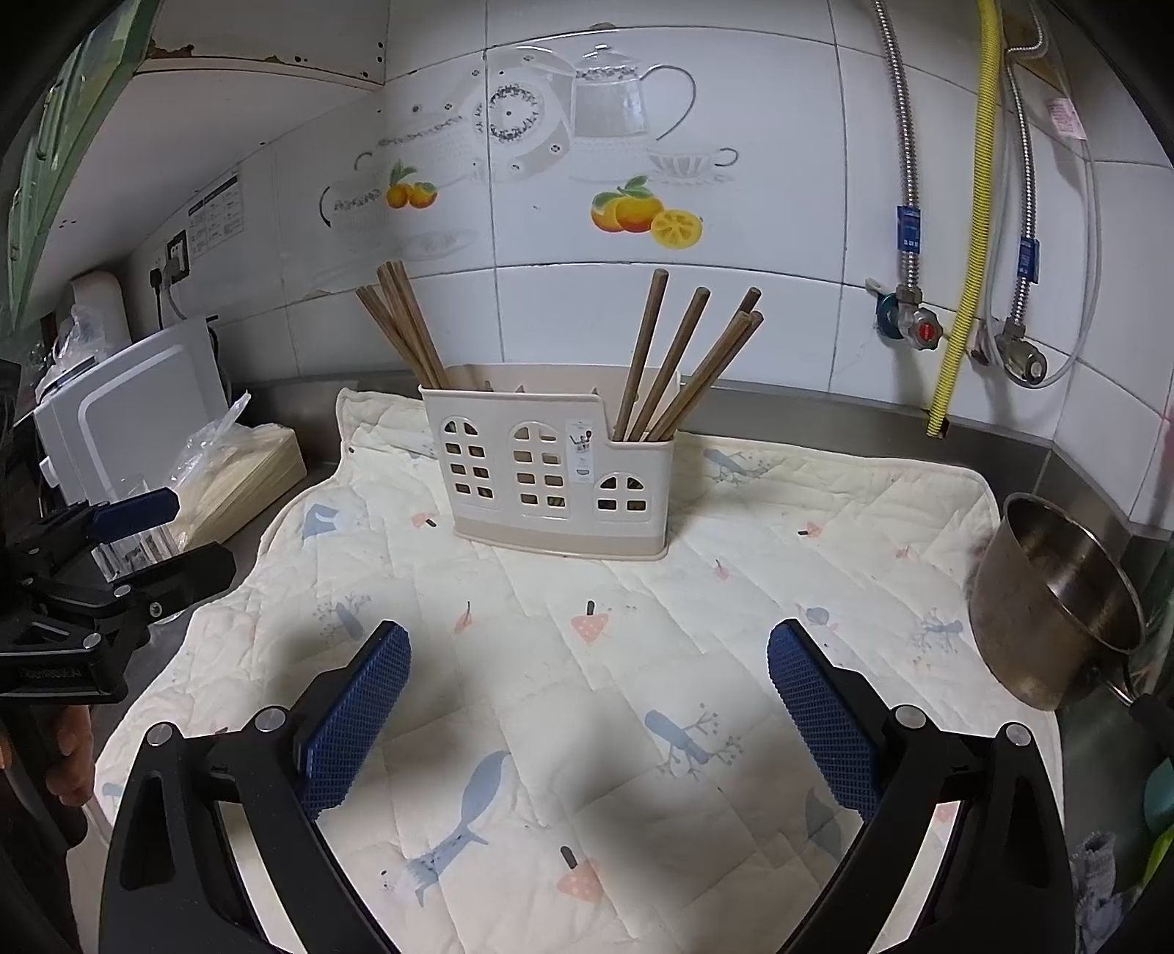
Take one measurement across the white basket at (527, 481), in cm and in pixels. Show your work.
True size ≈ 15.5 cm
Edge pixels: (545, 552), (547, 365)
Size in pixels = √((547 − 545)² + (552 − 365)²) = 187 px
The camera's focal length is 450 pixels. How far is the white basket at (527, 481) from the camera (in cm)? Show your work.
Distance = focal length × true size ÷ size in pixels = 450 × 15.5 ÷ 187 = 37.3 cm
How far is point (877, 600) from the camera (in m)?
0.30
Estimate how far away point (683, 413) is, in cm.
28.3
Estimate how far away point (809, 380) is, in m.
0.38
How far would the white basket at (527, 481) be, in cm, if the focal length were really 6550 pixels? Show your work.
Distance = focal length × true size ÷ size in pixels = 6550 × 15.5 ÷ 187 = 542.9 cm
